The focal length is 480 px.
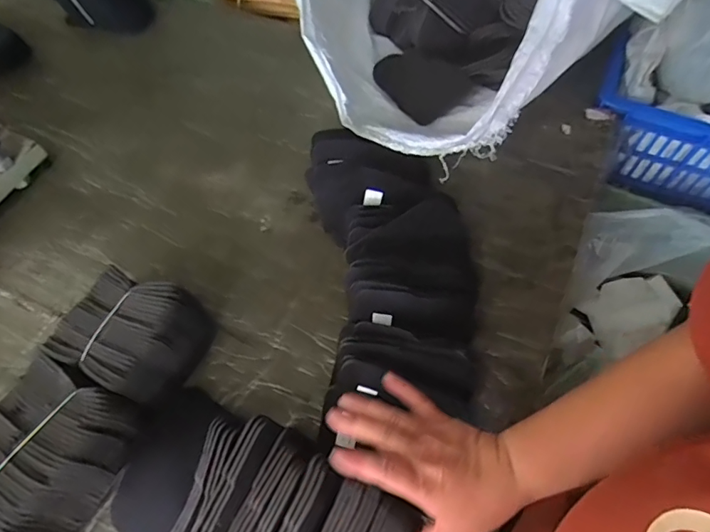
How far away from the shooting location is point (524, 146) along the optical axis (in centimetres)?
70.9

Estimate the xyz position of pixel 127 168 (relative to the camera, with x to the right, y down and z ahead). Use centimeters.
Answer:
(-34.1, -14.7, 72.5)

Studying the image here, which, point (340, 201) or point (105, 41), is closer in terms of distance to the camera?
point (340, 201)

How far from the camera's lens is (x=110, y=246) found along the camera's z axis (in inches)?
26.12

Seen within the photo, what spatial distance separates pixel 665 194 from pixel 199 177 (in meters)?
0.77

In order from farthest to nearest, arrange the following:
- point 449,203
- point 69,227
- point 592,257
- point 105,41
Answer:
point 105,41 > point 592,257 > point 69,227 > point 449,203

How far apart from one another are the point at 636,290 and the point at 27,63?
1.13 metres

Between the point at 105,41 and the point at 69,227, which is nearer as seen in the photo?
the point at 69,227

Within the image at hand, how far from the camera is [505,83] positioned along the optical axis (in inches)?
22.78

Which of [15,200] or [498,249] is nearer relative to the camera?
[498,249]

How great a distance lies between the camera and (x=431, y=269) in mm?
539

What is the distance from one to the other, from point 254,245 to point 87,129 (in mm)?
356

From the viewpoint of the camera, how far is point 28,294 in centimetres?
63.2

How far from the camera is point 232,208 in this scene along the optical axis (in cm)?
68.3

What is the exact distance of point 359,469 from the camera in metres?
0.38

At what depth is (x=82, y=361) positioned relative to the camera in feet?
1.62

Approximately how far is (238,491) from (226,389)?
15.6 centimetres

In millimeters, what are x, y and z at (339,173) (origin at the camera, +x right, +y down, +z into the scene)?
(-21, -122, 634)

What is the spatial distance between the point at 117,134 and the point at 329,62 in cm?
35.8

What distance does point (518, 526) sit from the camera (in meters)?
0.42

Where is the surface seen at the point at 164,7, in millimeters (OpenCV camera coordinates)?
(-337, -458, 856)

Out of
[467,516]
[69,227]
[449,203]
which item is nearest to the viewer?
[467,516]

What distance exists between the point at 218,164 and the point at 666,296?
768 millimetres
